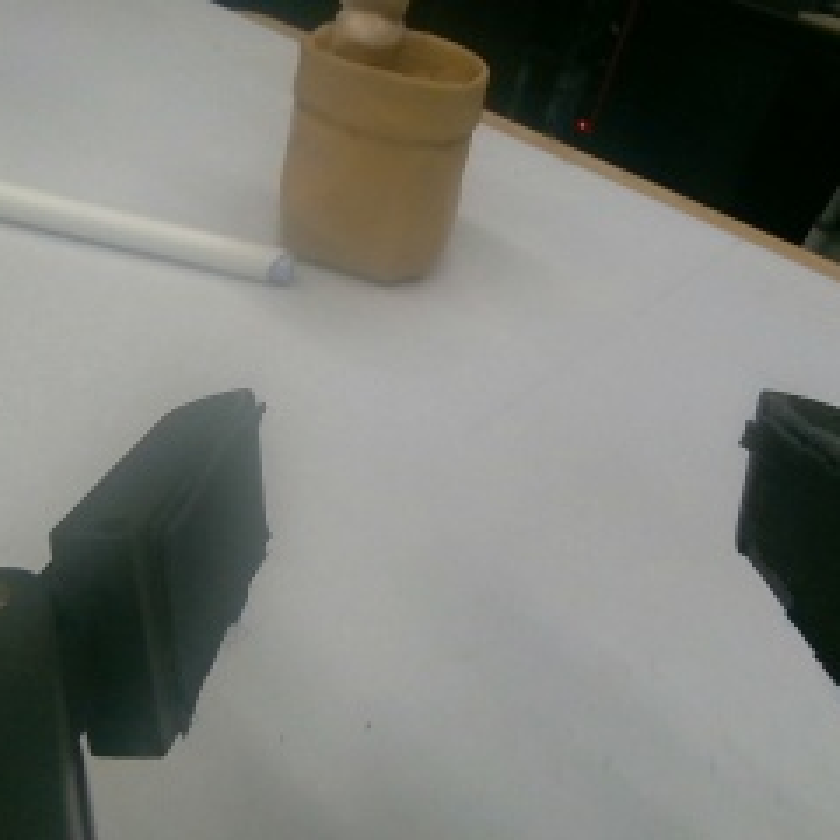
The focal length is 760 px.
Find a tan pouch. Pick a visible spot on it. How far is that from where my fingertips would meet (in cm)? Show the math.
Where the fingertips would meet: at (503, 463), depth ≈ 11.2 cm
Tan pouch: at (386, 120), depth ≈ 25.1 cm
Ahead = object depth - fingertip depth = 25.1 - 11.2 = 13.9 cm
Right of the fingertips ≈ -2.8 cm
Down from the fingertips ≈ -10.5 cm
Total distance = √(ahead² + right² + down²) = √(13.9² + (-2.8)² + (-10.5)²) = 17.6 cm
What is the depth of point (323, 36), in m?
0.278
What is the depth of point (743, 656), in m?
0.184
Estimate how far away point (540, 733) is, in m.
0.155
